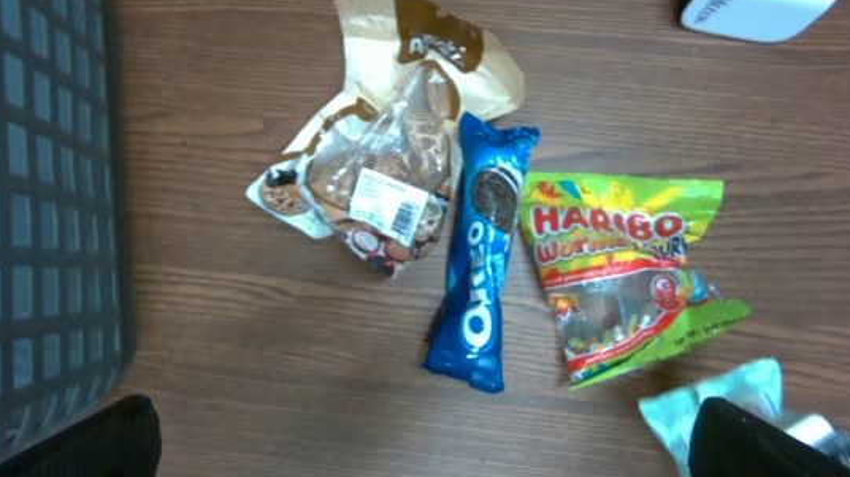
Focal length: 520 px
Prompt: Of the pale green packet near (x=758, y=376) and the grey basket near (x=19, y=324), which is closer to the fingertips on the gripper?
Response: the grey basket

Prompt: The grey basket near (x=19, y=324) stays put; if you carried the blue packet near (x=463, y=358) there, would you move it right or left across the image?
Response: left

